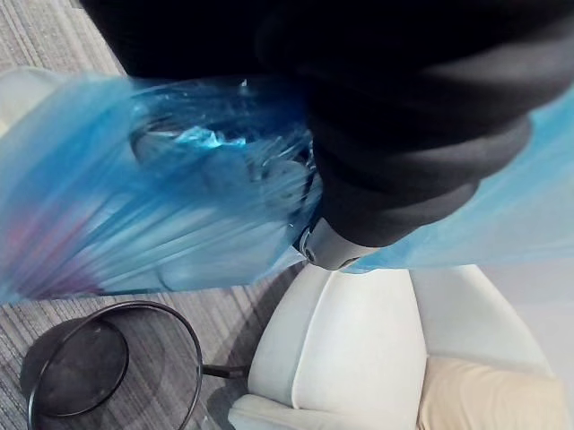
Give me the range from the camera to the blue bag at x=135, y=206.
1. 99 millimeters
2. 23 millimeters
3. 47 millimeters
1
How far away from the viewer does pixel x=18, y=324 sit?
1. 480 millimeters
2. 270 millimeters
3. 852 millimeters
1
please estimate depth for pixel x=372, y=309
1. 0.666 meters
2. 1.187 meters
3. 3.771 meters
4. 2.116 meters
1
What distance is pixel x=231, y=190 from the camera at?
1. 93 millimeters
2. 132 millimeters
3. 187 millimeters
1
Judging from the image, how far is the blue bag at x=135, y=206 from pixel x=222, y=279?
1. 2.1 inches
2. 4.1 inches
1
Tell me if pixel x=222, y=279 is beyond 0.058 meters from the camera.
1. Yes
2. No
1
